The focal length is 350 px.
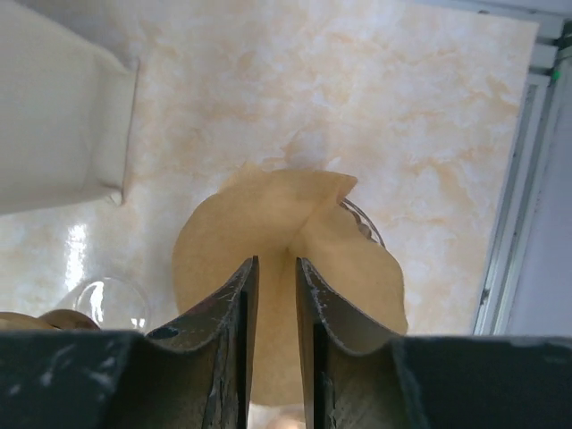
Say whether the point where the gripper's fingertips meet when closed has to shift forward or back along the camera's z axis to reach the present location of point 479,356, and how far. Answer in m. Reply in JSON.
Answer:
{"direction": "back", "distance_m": 0.116}

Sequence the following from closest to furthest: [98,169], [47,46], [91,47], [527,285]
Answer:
[47,46], [91,47], [98,169], [527,285]

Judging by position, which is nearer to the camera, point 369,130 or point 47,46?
point 47,46

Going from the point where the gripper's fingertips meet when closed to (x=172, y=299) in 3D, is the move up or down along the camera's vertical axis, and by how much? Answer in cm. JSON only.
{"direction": "down", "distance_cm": 6.9}

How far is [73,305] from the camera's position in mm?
378

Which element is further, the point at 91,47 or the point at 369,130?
the point at 369,130

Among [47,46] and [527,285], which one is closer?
[47,46]

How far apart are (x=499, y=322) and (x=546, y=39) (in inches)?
11.63

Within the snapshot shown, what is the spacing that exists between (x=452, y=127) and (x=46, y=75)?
1.163ft

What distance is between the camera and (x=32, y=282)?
1.234 ft

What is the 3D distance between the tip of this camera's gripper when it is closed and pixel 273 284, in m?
0.010

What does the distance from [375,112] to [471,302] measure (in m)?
0.226

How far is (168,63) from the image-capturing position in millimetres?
346

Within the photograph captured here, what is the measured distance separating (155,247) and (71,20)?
0.787 ft

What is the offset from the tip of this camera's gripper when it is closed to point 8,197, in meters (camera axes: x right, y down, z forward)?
(-0.187, -0.034, 0.088)

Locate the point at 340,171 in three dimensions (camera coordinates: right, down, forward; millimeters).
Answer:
(55, -47, 357)

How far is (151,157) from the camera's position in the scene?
35.8 cm

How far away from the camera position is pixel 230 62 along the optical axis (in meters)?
0.345

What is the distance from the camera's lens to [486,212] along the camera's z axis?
0.360m

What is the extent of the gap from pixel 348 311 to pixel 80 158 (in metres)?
0.300

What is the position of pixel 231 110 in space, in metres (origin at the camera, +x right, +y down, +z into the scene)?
(-0.055, -0.107, 0.351)

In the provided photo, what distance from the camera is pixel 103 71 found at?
0.304 metres

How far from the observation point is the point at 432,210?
361 millimetres

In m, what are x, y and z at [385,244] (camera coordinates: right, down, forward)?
(0.104, 0.028, 0.366)

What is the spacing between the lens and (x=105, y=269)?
1.223ft

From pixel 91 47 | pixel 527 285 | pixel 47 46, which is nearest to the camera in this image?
pixel 47 46

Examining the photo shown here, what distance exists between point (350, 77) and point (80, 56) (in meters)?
0.237
